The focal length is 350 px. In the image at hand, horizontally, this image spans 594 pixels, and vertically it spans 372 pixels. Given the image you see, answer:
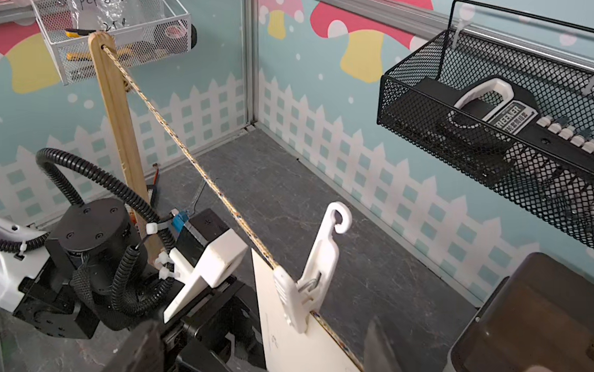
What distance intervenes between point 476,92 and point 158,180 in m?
0.704

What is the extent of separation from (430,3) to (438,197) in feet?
1.099

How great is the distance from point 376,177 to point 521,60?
38.5 centimetres

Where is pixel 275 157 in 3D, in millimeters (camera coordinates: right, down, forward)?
(-63, -78, 961)

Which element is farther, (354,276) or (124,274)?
(354,276)

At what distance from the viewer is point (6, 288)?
315 mm

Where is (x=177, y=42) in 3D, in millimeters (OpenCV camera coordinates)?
(-236, -264, 651)

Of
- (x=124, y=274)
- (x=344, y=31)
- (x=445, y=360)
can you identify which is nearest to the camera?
(x=124, y=274)

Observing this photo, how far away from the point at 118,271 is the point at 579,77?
0.544 meters

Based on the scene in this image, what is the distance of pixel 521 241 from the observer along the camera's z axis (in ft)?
2.108

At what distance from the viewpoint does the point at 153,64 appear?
79.6 cm

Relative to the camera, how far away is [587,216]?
392 mm

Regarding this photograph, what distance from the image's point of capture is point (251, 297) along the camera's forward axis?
337 mm

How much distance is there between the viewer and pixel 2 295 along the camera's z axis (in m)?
0.317

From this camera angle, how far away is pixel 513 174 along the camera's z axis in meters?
0.429

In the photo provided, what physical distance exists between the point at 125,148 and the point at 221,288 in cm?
27.4

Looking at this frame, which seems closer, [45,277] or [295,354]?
[295,354]

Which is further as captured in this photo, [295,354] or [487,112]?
[487,112]

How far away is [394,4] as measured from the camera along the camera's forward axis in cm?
58.7

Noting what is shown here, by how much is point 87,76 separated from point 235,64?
1.486 ft

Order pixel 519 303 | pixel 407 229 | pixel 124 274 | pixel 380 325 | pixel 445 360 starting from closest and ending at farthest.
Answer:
1. pixel 380 325
2. pixel 124 274
3. pixel 519 303
4. pixel 445 360
5. pixel 407 229

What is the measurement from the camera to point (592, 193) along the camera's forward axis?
15.65 inches

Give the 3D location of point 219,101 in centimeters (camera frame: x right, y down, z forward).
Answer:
(-23.0, -23.2, 99.4)
